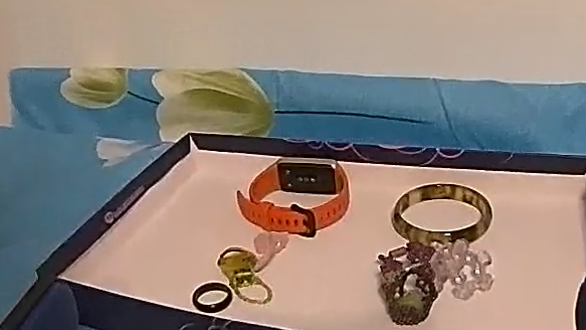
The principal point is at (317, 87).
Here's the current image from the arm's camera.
Camera-frame coordinates of the orange watch (x right, y up, z backward), in meters?
(-0.023, -0.047, -0.421)
